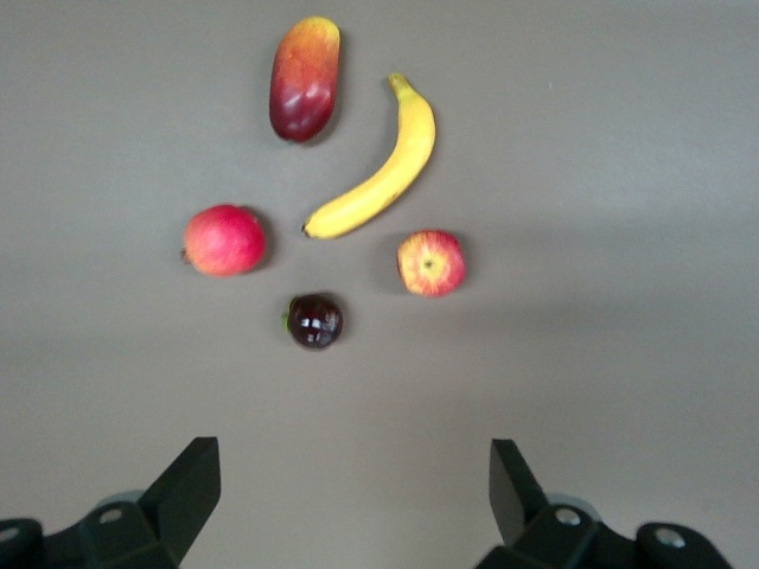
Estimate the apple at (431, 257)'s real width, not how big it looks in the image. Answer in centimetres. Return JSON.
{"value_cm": 6.5}
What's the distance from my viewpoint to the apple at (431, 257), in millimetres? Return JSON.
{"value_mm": 449}
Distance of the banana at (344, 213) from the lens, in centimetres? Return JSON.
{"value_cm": 47.3}
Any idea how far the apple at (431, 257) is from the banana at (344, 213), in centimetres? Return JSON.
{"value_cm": 10.1}
